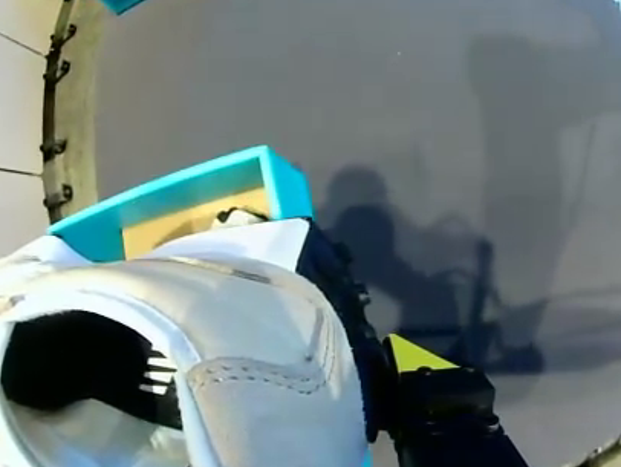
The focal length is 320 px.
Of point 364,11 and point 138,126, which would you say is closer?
point 364,11

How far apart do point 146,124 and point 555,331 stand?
2.161 feet

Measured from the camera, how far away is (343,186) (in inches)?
14.83

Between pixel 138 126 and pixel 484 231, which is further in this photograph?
pixel 138 126

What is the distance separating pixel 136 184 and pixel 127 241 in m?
0.083

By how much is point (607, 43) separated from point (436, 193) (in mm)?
433

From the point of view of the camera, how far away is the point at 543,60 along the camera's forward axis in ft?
1.052

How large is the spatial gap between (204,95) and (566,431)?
2.521ft

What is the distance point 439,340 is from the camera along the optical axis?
36.4cm

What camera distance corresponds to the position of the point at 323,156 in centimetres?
37.9

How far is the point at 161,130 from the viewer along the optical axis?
1.369ft

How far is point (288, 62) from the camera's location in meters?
0.383

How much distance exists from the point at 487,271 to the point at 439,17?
349 millimetres

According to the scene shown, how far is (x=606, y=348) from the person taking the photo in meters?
0.318

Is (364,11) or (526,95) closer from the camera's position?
(526,95)

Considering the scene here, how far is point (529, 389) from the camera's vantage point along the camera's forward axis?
0.344 m

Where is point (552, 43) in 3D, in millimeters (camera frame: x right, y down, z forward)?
(348, -280, 315)

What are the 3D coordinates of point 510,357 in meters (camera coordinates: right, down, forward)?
(0.257, 0.172, 0.349)

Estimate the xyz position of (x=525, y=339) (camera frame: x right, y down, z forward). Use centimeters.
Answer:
(27.8, 14.7, 34.4)

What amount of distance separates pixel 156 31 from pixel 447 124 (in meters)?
0.480

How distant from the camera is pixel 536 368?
342mm
